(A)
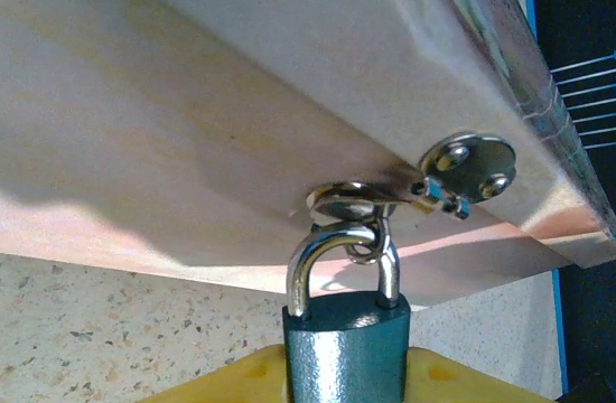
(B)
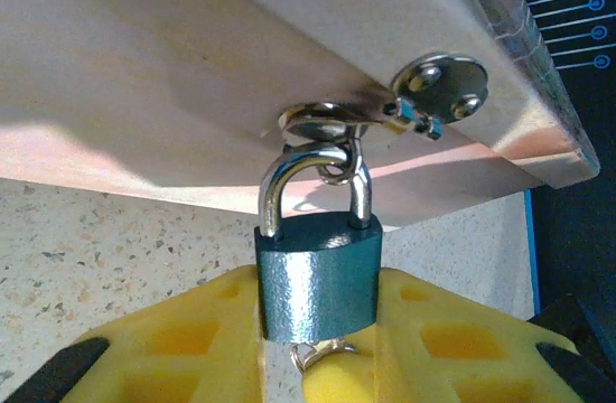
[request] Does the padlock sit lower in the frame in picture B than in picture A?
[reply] no
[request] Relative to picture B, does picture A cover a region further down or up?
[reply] up
